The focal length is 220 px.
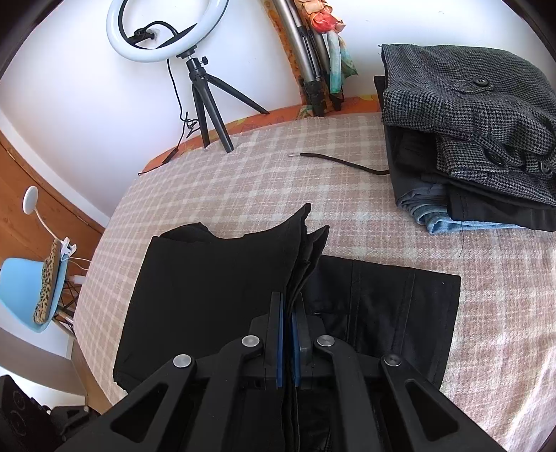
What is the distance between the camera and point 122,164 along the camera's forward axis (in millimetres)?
728

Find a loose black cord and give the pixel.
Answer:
(344, 162)

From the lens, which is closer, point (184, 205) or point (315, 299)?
point (315, 299)

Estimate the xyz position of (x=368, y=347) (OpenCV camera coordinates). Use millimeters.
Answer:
(64, 85, 127)

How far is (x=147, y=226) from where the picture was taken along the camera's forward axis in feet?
1.22

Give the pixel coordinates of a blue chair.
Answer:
(28, 292)

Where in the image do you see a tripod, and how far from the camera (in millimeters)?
(195, 83), 313 millimeters

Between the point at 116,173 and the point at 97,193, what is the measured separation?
0.53m

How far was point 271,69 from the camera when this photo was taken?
33.8cm

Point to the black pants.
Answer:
(223,278)

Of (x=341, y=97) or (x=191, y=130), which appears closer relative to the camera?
(x=341, y=97)

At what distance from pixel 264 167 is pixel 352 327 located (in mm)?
239

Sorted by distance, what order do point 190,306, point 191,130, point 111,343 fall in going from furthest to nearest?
point 191,130 → point 111,343 → point 190,306

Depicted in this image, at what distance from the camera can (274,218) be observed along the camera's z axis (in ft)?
0.81

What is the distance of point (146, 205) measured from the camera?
0.43 meters

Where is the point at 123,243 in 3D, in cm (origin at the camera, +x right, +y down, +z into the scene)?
(-34.3, 3.3, 39.5)

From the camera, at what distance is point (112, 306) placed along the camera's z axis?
11.85 inches

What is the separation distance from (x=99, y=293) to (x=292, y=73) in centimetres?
60.2

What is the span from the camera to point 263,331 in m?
0.08

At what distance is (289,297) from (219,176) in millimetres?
290

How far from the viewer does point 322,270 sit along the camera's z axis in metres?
0.17
